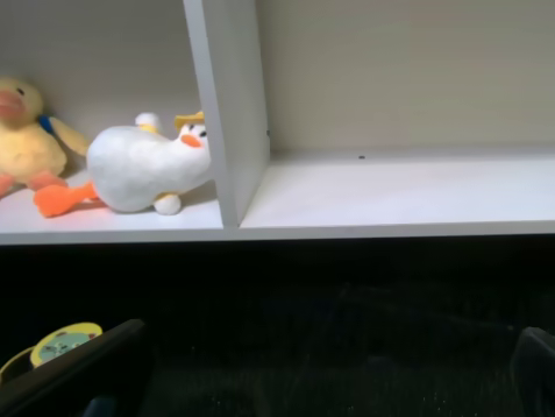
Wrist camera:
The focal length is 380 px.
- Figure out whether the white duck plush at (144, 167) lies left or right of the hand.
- Left
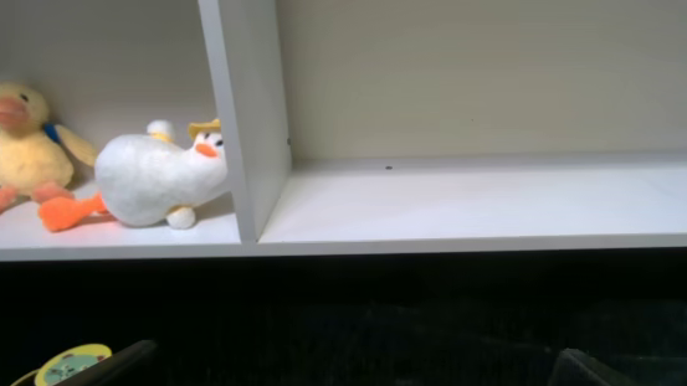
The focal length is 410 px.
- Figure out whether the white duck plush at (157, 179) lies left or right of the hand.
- Left
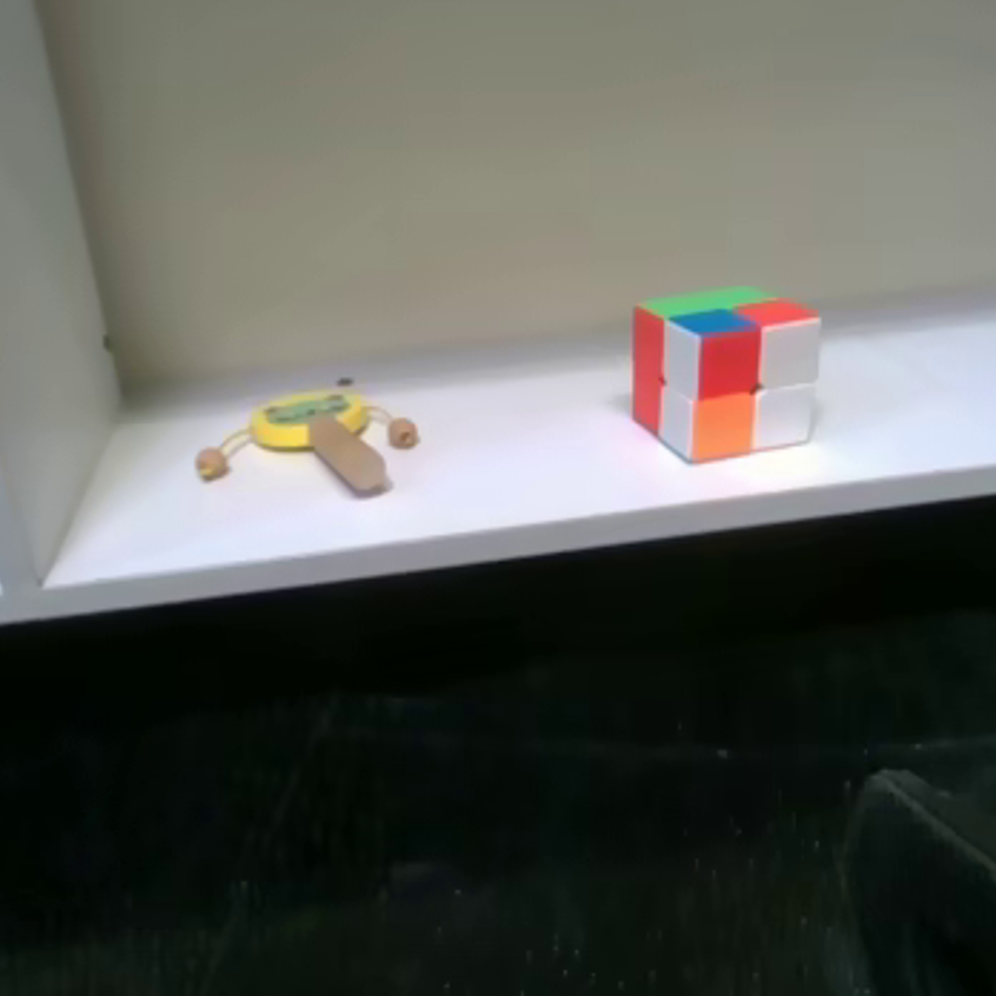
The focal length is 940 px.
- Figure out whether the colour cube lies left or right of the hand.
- Right
